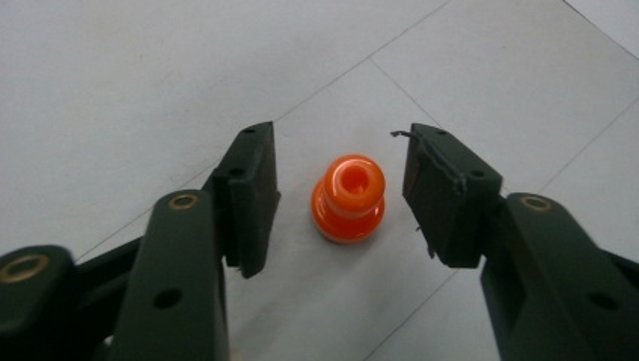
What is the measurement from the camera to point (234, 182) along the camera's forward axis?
74 millimetres

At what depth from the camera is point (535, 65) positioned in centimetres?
14.8

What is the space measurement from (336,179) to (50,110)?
0.13 meters

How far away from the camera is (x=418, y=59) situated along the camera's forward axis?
5.88 inches

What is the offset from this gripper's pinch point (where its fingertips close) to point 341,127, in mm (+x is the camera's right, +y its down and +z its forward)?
(4, -18, 30)

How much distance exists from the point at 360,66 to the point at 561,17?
10.3cm

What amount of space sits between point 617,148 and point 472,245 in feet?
0.36

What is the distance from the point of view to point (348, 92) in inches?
5.65

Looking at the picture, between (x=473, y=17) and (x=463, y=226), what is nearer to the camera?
(x=463, y=226)

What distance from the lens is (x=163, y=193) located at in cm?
12.8

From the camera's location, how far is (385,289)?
117 millimetres

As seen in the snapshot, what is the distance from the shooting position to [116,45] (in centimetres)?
15.2

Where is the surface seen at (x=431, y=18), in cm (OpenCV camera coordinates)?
(5.4, -7.8, 15.7)

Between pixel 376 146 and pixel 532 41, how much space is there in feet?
0.31

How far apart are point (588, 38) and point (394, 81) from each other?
9.7cm

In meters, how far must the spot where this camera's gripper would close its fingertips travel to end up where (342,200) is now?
0.02

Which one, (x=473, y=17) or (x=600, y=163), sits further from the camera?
(x=473, y=17)

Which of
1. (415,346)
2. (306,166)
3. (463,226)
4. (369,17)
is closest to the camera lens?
(463,226)

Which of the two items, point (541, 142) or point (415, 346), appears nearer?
point (415, 346)

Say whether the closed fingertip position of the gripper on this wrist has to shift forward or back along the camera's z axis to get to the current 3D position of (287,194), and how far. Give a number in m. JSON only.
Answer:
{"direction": "forward", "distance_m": 0.020}

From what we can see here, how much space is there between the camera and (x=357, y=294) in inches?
4.57

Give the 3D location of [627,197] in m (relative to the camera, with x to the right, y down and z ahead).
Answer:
(0.122, 0.007, 0.129)

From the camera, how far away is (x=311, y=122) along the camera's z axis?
0.454 feet

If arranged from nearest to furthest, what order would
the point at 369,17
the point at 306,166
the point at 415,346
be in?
the point at 415,346 < the point at 306,166 < the point at 369,17

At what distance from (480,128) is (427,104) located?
24mm

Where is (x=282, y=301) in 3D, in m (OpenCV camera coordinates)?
(-0.013, 0.043, 0.115)

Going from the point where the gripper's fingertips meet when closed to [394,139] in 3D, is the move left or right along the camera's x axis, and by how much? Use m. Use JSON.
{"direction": "right", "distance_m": 0.026}
